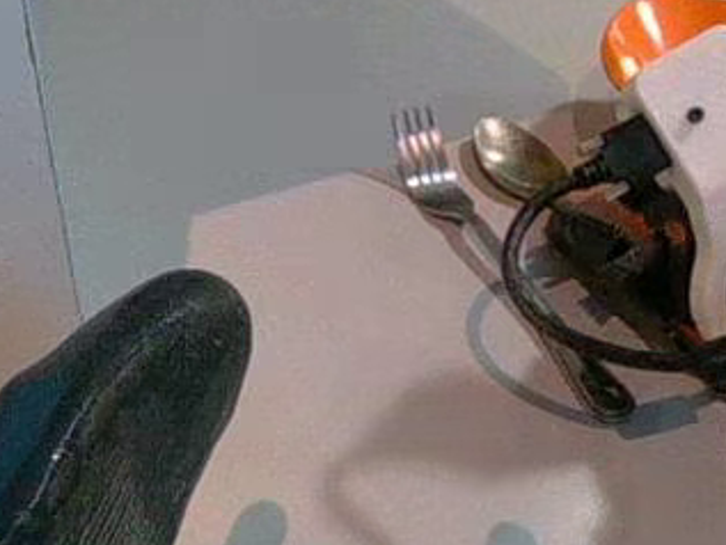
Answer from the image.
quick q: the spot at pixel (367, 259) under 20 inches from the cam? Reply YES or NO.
YES
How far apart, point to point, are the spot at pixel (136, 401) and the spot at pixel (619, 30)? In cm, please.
42.6 centimeters
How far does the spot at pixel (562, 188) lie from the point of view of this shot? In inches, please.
13.4 inches
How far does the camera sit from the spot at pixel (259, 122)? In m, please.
0.459 meters
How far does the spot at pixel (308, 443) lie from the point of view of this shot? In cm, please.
31.0 centimeters
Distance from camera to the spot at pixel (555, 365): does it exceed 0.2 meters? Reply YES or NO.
YES
